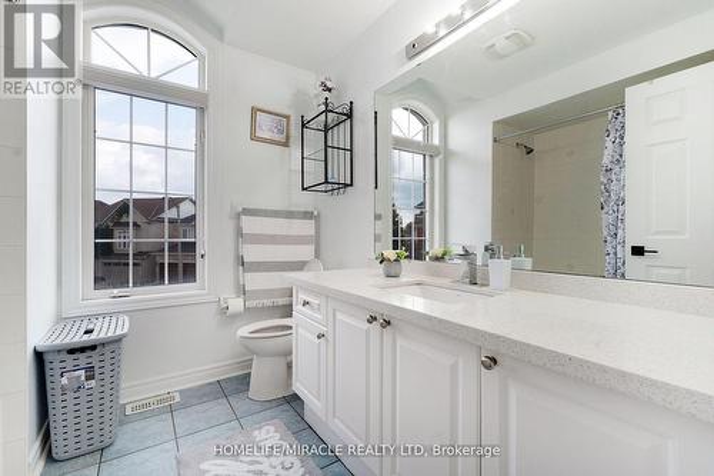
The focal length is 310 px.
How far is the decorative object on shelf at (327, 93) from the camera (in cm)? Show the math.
Edges: (327, 76), (325, 107)
Actual span ≈ 24.1 cm
Span in the image = sqrt((327 - 325)^2 + (107 - 76)^2) = 31 px
Depth = focal length * actual span / span in the image = 310 * 24.1 / 31 = 241.0 cm
